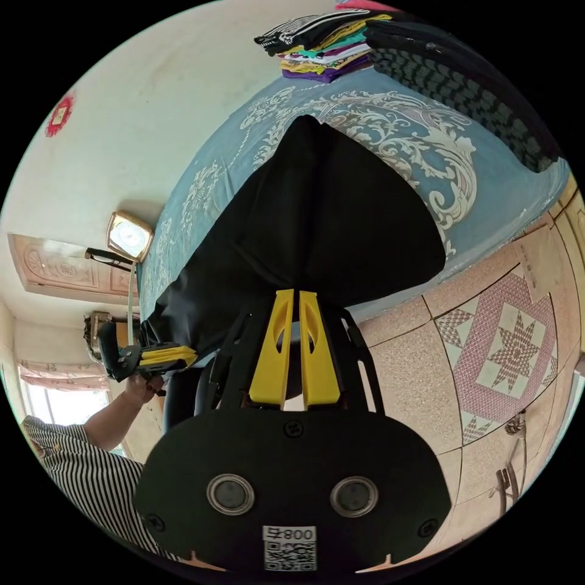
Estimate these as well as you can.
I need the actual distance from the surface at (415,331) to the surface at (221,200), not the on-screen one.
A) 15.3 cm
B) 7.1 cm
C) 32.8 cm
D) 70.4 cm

D

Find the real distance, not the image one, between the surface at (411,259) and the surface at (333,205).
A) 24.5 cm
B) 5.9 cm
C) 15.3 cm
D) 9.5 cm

D

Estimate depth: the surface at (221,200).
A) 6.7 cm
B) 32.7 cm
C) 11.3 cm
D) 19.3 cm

B

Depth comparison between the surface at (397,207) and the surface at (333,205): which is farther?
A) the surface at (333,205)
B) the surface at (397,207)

A

